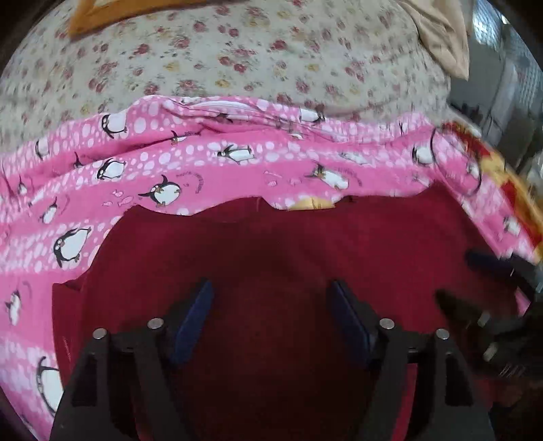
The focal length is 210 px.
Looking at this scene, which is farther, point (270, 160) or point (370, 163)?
point (370, 163)

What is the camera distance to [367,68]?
0.333 meters

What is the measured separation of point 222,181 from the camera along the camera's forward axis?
21.3 cm

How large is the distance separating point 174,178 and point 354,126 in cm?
33.1

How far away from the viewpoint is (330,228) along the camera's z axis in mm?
153

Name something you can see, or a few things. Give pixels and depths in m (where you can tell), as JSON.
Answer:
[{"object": "beige cloth", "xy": [441, 34]}, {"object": "floral cover", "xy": [238, 58], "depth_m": 0.270}, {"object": "dark red garment", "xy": [272, 244], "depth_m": 0.133}, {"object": "pink penguin-print sheet", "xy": [204, 162], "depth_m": 0.241}]

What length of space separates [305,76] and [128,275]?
1.294ft

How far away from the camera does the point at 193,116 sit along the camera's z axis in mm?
259

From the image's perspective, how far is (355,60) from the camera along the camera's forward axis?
12.78 inches

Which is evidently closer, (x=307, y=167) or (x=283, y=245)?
(x=283, y=245)

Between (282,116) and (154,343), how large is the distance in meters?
0.323

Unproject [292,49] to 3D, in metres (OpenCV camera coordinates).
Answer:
(0.040, -0.338, 0.287)

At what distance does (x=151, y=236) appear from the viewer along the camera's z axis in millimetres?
119

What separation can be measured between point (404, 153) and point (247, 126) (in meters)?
0.302

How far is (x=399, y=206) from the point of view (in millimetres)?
161

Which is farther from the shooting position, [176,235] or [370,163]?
[370,163]

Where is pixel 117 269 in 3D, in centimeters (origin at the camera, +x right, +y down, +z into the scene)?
(-9.6, 2.6, 10.2)

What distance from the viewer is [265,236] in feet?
0.443
